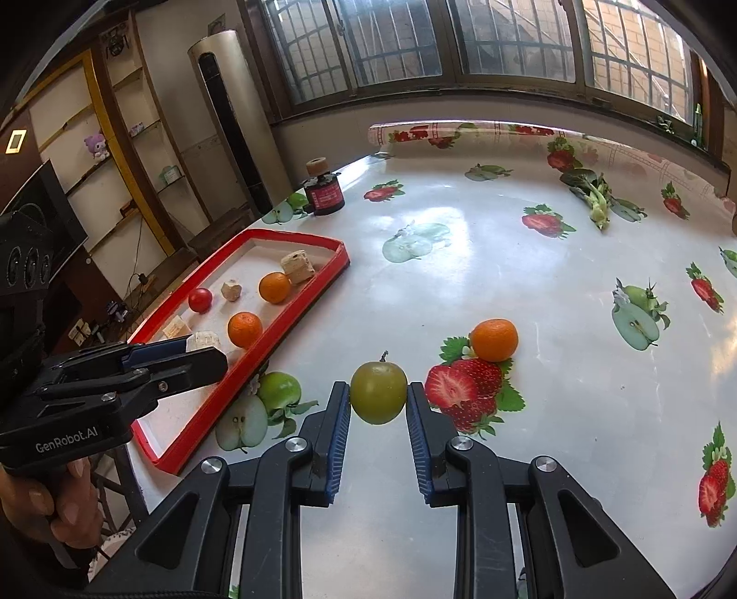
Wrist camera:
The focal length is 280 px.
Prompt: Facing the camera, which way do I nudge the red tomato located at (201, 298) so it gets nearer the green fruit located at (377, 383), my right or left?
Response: left

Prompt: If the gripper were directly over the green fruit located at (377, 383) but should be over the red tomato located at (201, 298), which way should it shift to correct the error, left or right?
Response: left

